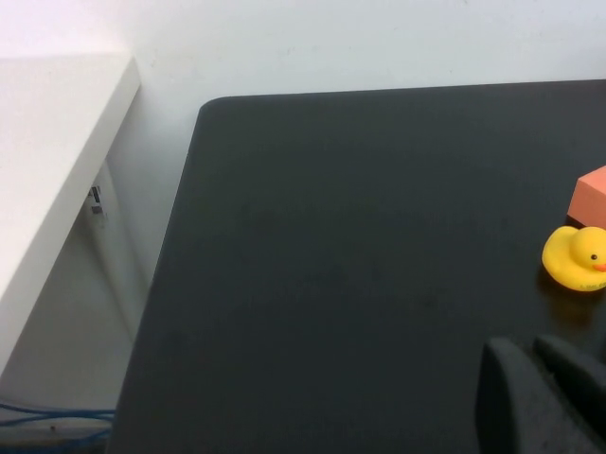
**Question:** Taking depth into account, what's the distance between the white shelf at (47, 161) and the spot at pixel (93, 335), in inches? Tell me briefly. It may not be in the frame, in which case answer "missing".
**Answer:** ~22.8 inches

